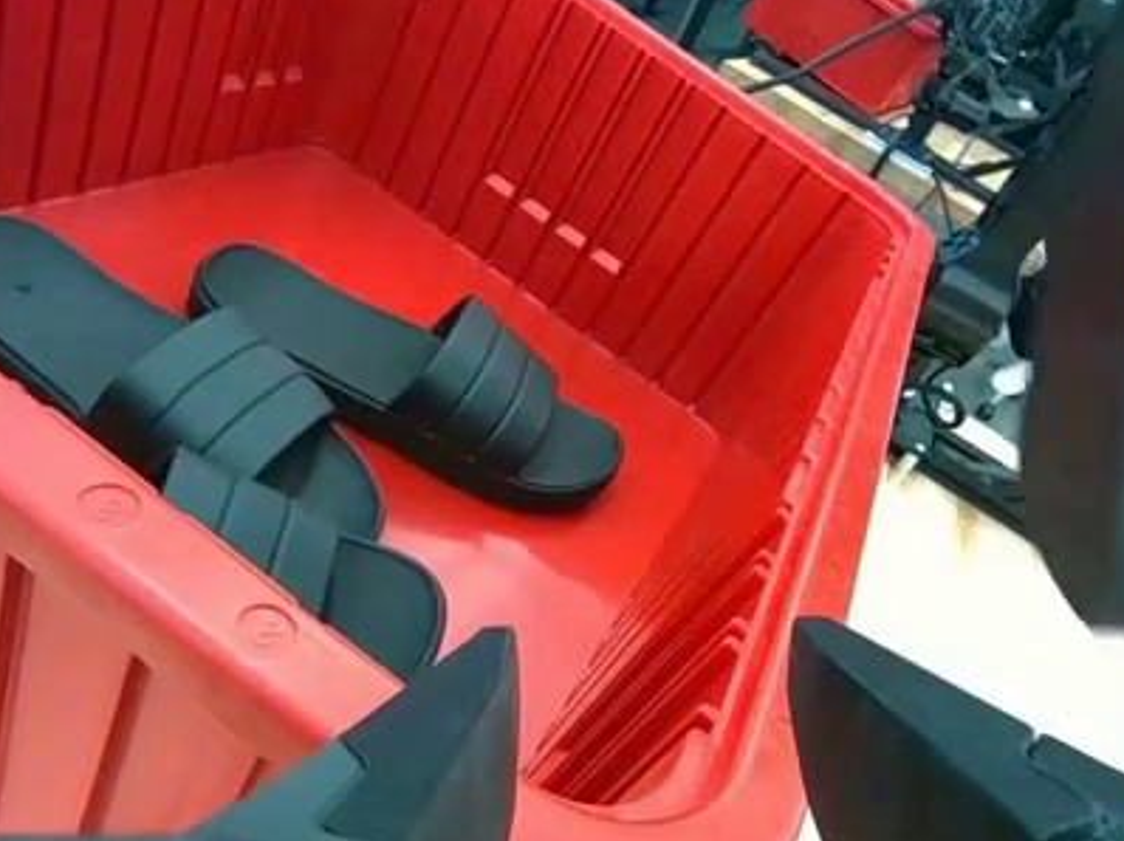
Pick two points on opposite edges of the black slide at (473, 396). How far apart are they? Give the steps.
Actual span ≈ 25.5 cm
Edges: (224, 249), (610, 477)
Span in the image = √((610 - 224)² + (477 - 249)²) = 448 px
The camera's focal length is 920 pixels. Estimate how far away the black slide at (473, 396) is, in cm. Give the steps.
Depth = focal length × actual span / span in the image = 920 × 25.5 / 448 = 52.4 cm
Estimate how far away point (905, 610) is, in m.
0.633
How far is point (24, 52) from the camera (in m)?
0.438
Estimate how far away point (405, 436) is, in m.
0.501
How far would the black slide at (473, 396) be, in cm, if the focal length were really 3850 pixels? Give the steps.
Depth = focal length × actual span / span in the image = 3850 × 25.5 / 448 = 219.1 cm
